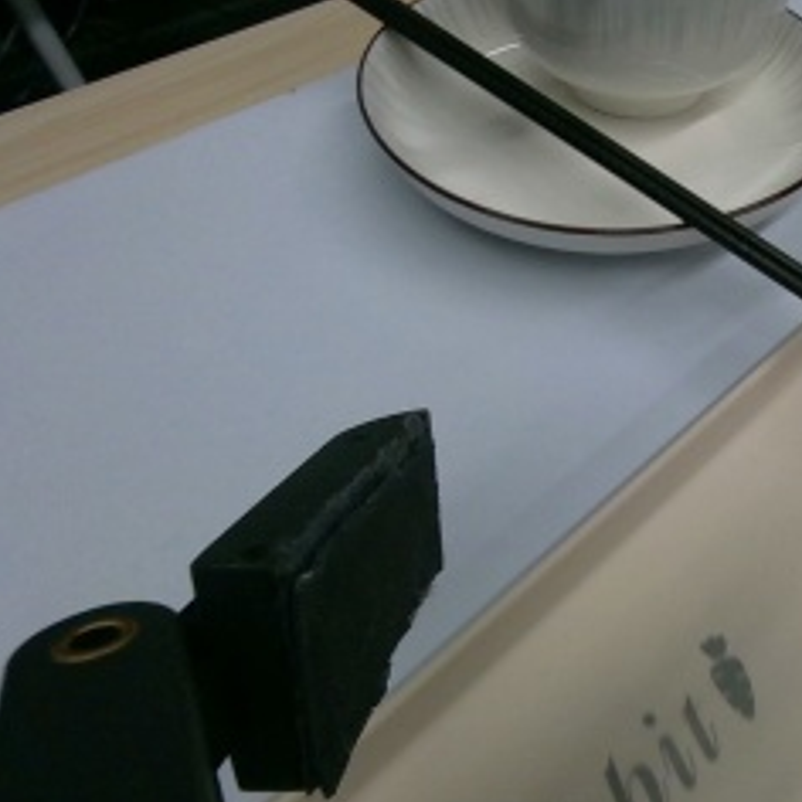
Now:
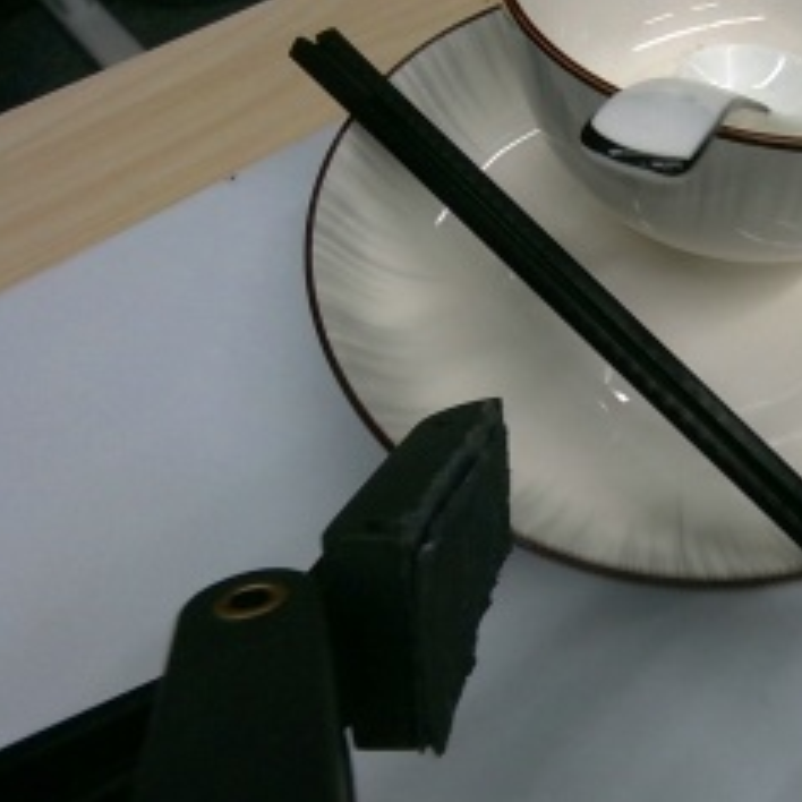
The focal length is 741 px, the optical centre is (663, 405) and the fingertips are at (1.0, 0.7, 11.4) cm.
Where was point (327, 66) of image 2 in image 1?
[366, 0]
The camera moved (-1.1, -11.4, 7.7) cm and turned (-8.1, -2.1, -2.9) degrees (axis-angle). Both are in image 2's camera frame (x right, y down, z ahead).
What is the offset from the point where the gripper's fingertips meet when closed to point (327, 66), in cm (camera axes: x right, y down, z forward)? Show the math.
In image 1: (366, 0)
Lens distortion: small
With the camera's turn undone = (366, 0) rotated by (8.1, 2.1, 2.9) degrees = (396, -157)
Shift in y = -157 - 66 = -223 px
Pixels from centre = -157 - 405 = -562 px
Depth = (focal length × move down - pixels from centre × move ahead) / shift = (741 × (-11.4) - (-562) × 7.7) / (-223) = (-8447.4 - (-4327.4)) / (-223) = -4120 / (-223) = 18.5 cm
Right of the camera ≈ -8.5 cm
Down from the camera ≈ -8.6 cm
From the fingertips = (right, down, depth) - fingertips = (-8.5, -8.6, 18.5) - (1.0, 0.7, 11.4) = (-9.5, -9.3, 7.1) cm
Between the fingers? no
